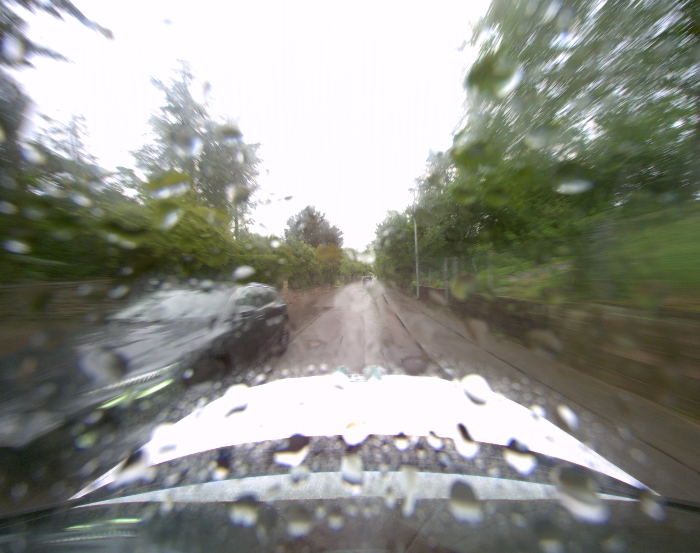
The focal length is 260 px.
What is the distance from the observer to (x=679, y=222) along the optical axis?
10.9 feet

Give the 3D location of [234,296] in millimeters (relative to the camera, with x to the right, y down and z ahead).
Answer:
(-1802, 322, 3926)

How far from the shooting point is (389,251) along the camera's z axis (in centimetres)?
1816

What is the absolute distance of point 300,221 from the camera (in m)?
25.3

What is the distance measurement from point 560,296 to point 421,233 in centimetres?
1621

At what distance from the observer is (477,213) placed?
1586 centimetres

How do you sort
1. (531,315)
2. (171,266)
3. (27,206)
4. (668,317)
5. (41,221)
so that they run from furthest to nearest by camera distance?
1. (171,266)
2. (41,221)
3. (27,206)
4. (531,315)
5. (668,317)

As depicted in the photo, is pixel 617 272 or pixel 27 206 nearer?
pixel 617 272

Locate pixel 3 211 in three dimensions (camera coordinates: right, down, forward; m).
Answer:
(-6.10, -1.08, 4.54)

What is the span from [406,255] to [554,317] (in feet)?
44.3

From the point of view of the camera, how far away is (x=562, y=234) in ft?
42.2

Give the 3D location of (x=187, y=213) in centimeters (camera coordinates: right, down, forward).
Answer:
(-609, -221, 953)

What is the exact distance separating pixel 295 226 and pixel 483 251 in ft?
55.1

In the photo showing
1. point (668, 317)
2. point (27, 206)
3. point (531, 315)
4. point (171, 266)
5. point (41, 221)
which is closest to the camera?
point (668, 317)

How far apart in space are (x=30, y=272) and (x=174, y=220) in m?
3.84

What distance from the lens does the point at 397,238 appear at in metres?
18.0

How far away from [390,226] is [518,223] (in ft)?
25.6

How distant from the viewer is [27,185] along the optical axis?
16.3ft

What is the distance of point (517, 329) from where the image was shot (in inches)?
197

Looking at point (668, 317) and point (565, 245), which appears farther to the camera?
point (565, 245)

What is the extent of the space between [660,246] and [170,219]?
37.6 ft

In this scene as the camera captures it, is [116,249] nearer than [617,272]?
No

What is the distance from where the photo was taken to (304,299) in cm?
1630
